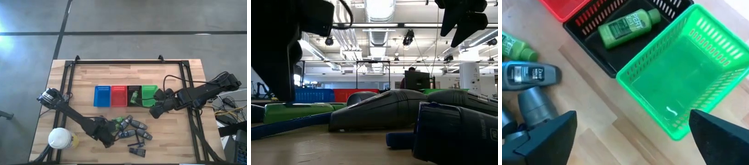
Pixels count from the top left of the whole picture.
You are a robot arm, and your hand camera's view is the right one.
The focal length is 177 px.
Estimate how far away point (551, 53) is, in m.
0.300
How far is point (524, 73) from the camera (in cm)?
26.1
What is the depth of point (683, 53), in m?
0.281
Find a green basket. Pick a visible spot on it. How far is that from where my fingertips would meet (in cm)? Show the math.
Where the fingertips would meet: at (637, 120), depth ≈ 10.9 cm
Green basket: at (729, 56), depth ≈ 24.8 cm
Forward = object depth - fingertip depth = 24.8 - 10.9 = 13.9 cm
Right of the fingertips ≈ 14.5 cm
Down from the fingertips ≈ -6.7 cm
Distance = √(forward² + right² + down²) = √(13.9² + 14.5² + (-6.7)²) = 21.2 cm
